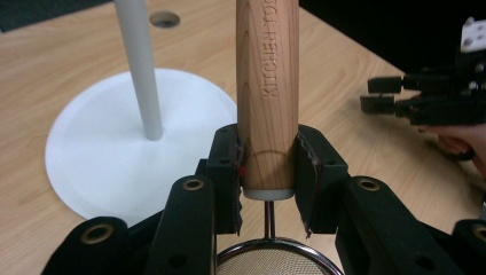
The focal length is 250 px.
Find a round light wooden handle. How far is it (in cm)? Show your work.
Pixel: (267, 17)
Edge pixels: (237, 100), (297, 100)
Size in pixels = 297 - 237 = 60 px
Real size ≈ 2.3 cm
Distance = focal length * real size / size in pixels = 250 * 2.3 / 60 = 9.6 cm
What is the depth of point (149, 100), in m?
0.226
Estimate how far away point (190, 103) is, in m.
0.313
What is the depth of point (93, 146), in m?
0.260
